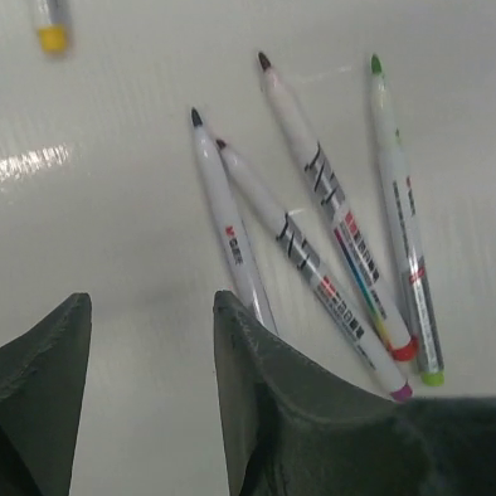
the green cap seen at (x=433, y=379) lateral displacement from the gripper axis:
112 millimeters to the right
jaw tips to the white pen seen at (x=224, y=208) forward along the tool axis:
47 millimeters
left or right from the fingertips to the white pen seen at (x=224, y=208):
Right
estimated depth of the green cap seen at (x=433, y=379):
198 millimeters
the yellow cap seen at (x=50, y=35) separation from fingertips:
98 millimeters
